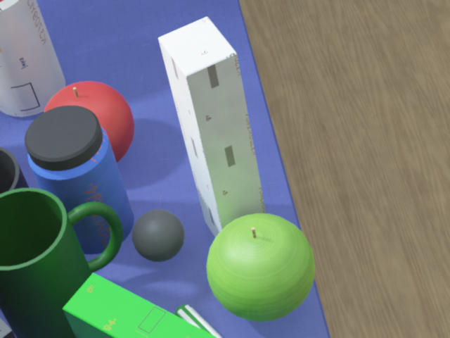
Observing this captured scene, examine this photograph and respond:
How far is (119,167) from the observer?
909 millimetres

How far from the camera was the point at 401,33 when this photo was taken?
218.8 centimetres

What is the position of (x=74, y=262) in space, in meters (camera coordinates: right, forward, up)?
(-0.112, 0.751, -0.069)

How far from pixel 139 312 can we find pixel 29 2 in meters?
0.332

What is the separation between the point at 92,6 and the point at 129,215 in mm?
312

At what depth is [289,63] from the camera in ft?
7.144

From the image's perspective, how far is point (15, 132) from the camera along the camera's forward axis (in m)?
0.958

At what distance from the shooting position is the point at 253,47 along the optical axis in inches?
87.66

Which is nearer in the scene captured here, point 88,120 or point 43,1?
point 88,120

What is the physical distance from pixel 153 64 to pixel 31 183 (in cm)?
17.6

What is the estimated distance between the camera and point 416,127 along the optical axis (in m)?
2.003

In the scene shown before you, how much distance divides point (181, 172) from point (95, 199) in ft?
0.397

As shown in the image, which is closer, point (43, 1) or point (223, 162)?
point (223, 162)

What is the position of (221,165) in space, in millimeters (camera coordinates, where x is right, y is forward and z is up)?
(-2, 743, 3)

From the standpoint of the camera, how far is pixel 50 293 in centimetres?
74.2

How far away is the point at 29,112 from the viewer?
3.144 ft

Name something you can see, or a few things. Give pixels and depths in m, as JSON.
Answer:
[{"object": "ball", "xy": [158, 235], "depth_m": 0.802}, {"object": "box", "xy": [214, 122], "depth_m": 0.710}]
